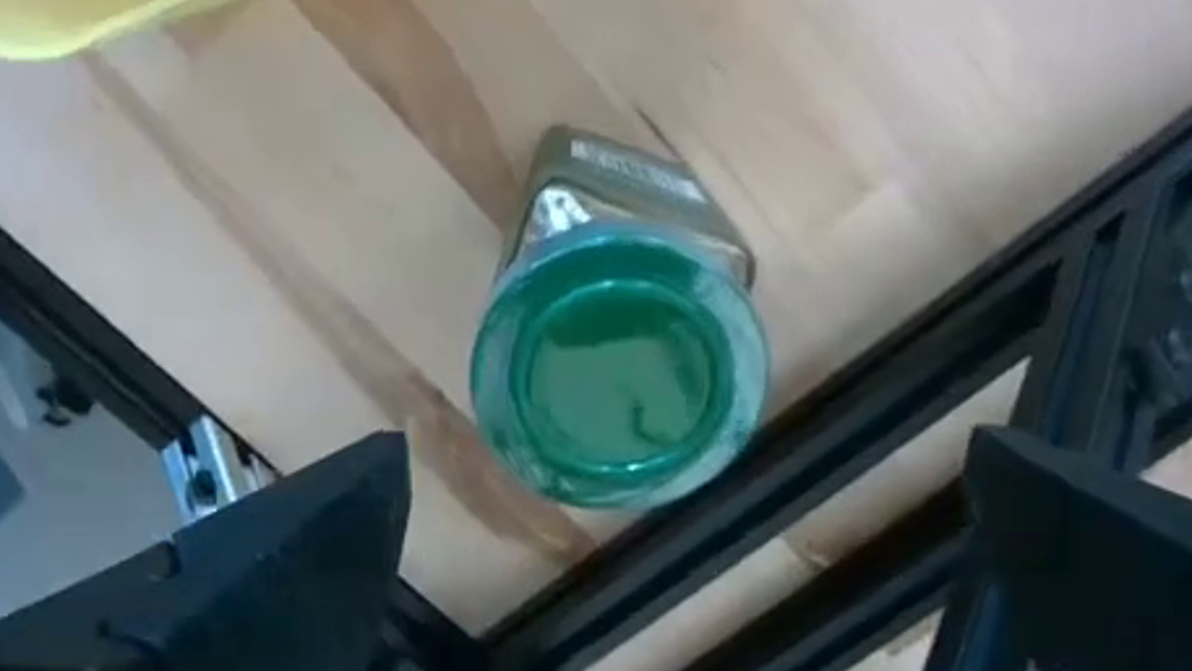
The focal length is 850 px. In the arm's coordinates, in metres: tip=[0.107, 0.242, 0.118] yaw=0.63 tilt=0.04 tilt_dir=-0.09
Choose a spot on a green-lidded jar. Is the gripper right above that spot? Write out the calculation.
Green-lidded jar: pixel (614, 374)
Spot straight below the gripper: (692, 387)
Error right in the picture ≈ -0.012 m
Error up in the picture ≈ 0.002 m
Picture right, in the arm's axes = (cos(yaw), sin(yaw)) = (cos(0.63), sin(0.63)) = (0.808, 0.589)
Picture up, in the arm's axes = (-sin(yaw), cos(yaw)) = (-0.589, 0.808)
Move = error right · picture right + error up · picture up = -0.012 · (0.808, 0.589) + 0.002 · (-0.589, 0.808) = (-0.011, -0.005) m
Target = tip + move = (0.107, 0.242) + (-0.011, -0.005) = (0.096, 0.237) m
Length of the move = √((-0.011)² + (-0.005)²) = 0.012 m
Lined up (within 0.02 m)? 0.012 < 0.02, so yes
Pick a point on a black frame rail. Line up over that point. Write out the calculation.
Black frame rail: pixel (895, 439)
Spot straight below the gripper: (692, 387)
Error right in the picture ≈ 0.067 m
Error up in the picture ≈ -0.061 m
Picture right, in the arm's axes = (cos(yaw), sin(yaw)) = (cos(0.63), sin(0.63)) = (0.808, 0.589)
Picture up, in the arm's axes = (-sin(yaw), cos(yaw)) = (-0.589, 0.808)
Move = error right · picture right + error up · picture up = 0.067 · (0.808, 0.589) + (-0.061) · (-0.589, 0.808) = (0.090, -0.010) m
Target = tip + move = (0.107, 0.242) + (0.090, -0.010) = (0.197, 0.232) m
Length of the move = √(0.090² + (-0.010)²) = 0.091 m
Lined up to begin with (within 0.02 m)? 0.091 ≥ 0.02, so no
